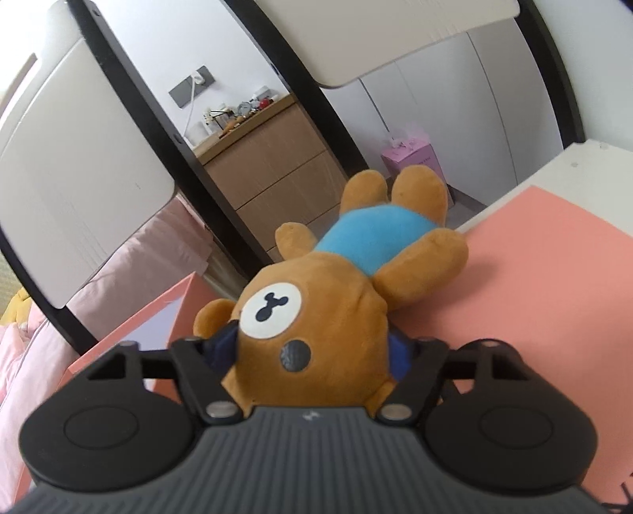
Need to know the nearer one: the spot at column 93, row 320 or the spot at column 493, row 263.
The spot at column 493, row 263.

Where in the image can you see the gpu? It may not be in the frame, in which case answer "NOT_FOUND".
NOT_FOUND

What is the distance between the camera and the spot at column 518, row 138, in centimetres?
Roughly 40.9 cm.

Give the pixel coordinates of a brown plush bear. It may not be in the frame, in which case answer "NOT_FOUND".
column 328, row 301

